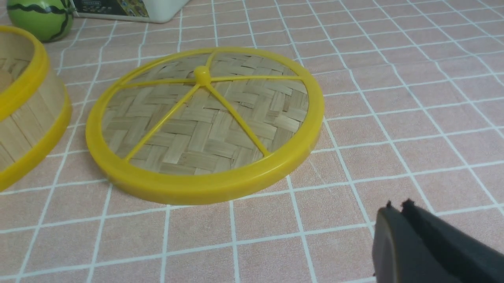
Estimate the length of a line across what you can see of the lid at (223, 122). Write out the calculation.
Physical span ≈ 21.4 cm
Edge pixels: (87, 146), (324, 106)
Span in the image = √((324 − 87)² + (146 − 106)²) = 240 px
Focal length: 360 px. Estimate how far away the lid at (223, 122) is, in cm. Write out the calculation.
Depth = focal length × physical span ÷ span in the image = 360 × 21.4 ÷ 240 = 32.1 cm
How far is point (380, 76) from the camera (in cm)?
39.5
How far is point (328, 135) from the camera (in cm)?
33.3
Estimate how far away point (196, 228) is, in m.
0.269
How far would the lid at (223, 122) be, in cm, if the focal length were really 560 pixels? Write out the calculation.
Depth = focal length × physical span ÷ span in the image = 560 × 21.4 ÷ 240 = 49.9 cm
